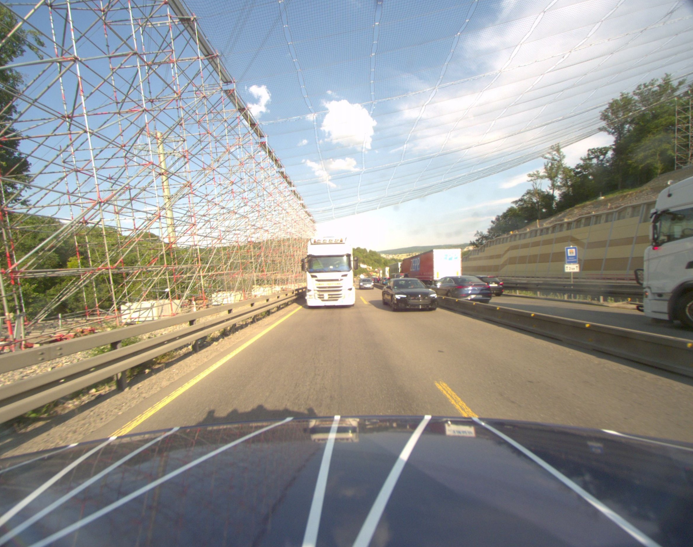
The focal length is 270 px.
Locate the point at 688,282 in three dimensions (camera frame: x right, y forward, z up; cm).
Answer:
(814, 670, -22)

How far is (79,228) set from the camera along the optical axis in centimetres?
1035

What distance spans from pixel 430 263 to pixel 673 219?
61.1ft

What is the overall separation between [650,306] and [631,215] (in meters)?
66.3

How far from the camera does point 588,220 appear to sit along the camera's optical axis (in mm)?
63289

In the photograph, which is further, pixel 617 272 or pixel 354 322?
pixel 617 272

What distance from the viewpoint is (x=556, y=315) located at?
1024 cm

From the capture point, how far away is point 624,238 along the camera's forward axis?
53413mm

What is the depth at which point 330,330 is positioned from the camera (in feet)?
27.9

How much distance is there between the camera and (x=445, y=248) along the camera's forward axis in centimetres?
2538

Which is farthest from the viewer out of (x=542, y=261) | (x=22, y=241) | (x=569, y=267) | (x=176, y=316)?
(x=542, y=261)

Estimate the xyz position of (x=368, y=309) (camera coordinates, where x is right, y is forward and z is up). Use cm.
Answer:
(108, 1377, -184)

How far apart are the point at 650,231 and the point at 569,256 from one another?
8.47 m

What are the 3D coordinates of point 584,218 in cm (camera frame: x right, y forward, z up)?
(5418, 6362, 1242)

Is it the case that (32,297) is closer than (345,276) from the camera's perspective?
No

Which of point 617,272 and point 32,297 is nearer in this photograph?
point 32,297

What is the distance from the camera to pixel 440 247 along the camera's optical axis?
24985 mm

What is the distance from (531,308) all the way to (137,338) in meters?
14.3

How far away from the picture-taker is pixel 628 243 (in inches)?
2073

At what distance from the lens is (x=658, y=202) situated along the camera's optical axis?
7.40m

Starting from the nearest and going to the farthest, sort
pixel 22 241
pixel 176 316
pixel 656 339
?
1. pixel 656 339
2. pixel 176 316
3. pixel 22 241

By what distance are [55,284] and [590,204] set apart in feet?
512

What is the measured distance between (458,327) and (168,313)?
12.0m
